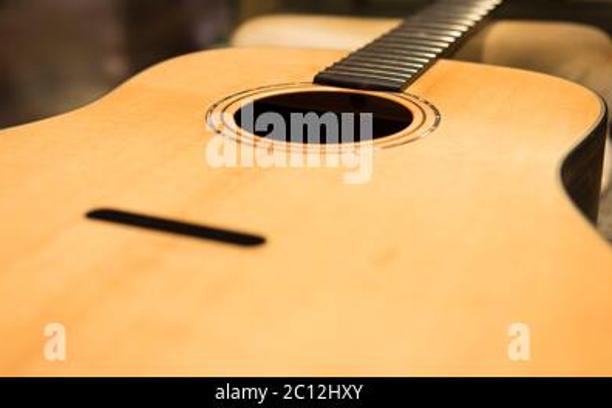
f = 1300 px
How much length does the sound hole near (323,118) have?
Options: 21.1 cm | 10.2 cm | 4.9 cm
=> 10.2 cm
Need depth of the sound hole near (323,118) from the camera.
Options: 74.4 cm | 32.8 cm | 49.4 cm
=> 74.4 cm
